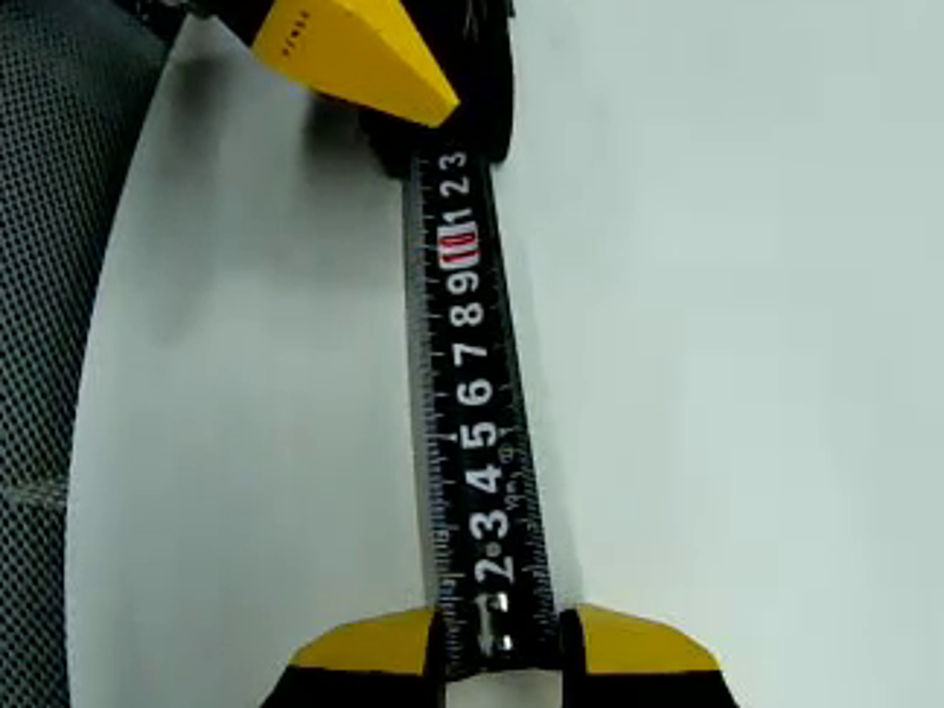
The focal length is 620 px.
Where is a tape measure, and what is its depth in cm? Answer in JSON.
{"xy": [488, 555], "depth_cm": 11.0}
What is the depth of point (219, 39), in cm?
23.3
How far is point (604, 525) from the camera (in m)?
0.137
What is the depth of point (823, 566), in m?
0.126
